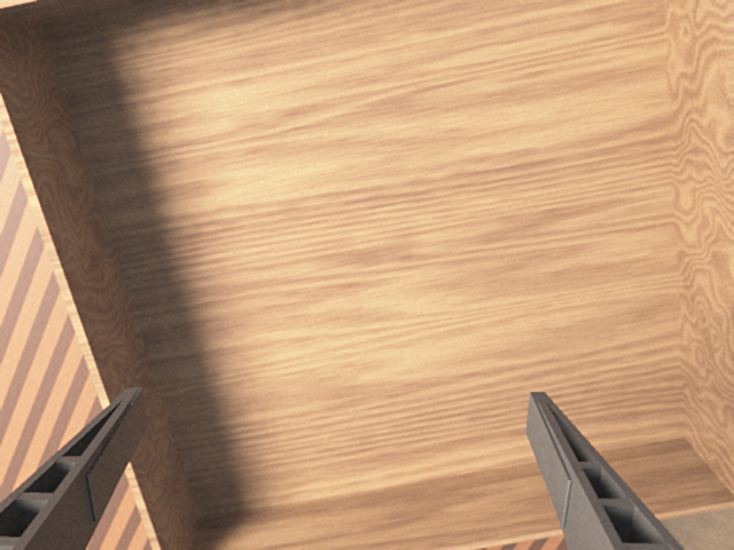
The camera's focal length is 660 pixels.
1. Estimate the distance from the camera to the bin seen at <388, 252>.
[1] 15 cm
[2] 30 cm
2
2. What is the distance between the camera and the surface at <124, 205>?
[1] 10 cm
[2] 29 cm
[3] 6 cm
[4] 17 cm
2
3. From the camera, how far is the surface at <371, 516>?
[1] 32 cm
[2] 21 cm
1
